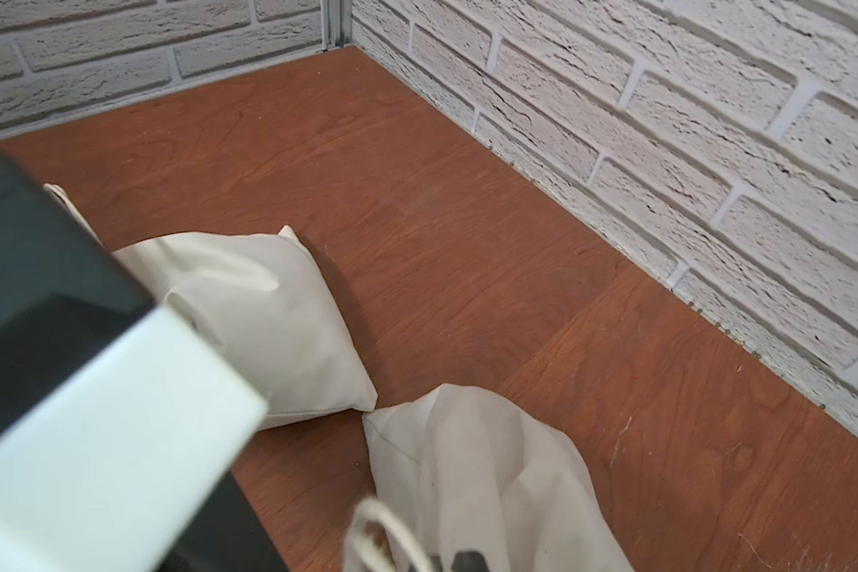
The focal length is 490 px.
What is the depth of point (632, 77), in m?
0.476
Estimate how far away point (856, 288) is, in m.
0.416
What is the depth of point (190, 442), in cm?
5.9
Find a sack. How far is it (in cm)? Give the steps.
Position in the image: (246, 288)
Edges: (194, 232), (344, 409)
Apparent size = √((344 − 194)² + (409 − 232)²) = 232 px
Real size ≈ 17.3 cm
Distance from the camera = focal length × real size ÷ apparent size = 490 × 17.3 ÷ 232 = 36.5 cm
